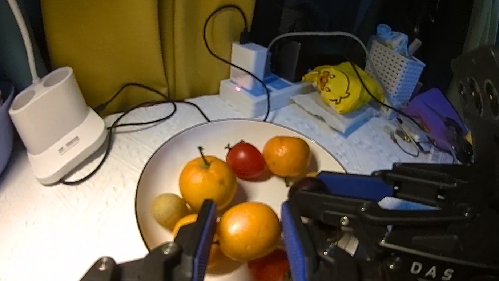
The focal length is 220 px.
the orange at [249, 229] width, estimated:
0.033 m.
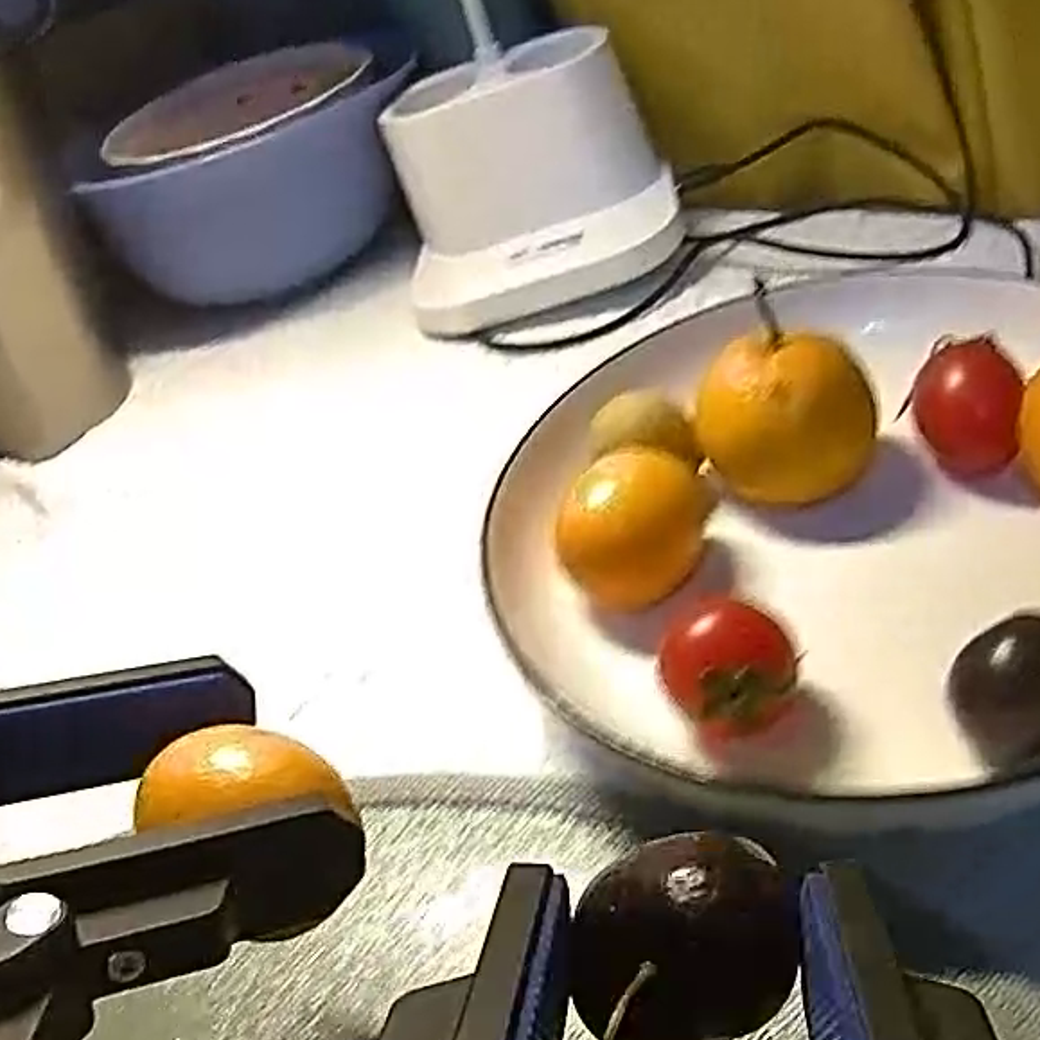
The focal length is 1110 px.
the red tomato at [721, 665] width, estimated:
0.024 m.
